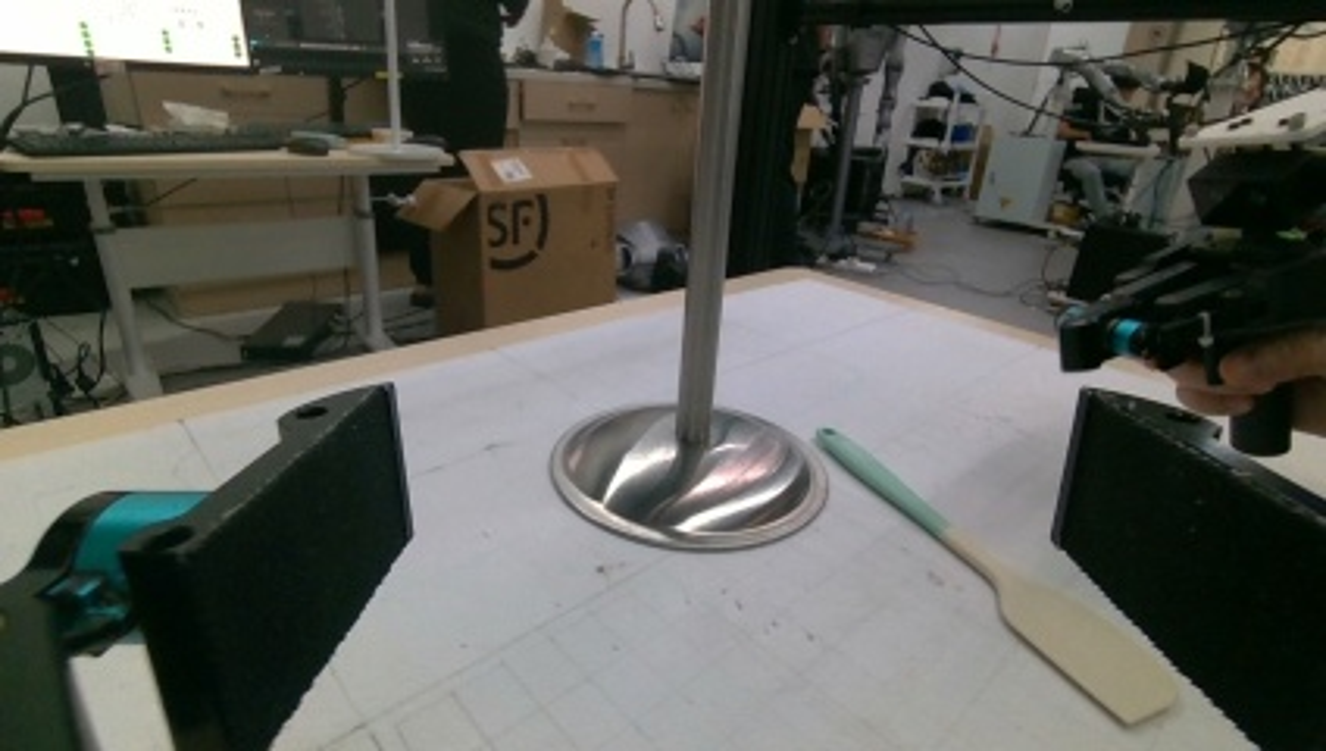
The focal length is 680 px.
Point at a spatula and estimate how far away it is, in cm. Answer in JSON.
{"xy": [1111, 664], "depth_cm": 26.9}
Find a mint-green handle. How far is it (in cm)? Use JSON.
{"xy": [858, 461], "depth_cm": 39.5}
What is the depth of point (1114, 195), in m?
3.549
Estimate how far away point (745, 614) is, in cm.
27.9
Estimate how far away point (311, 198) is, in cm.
218.0
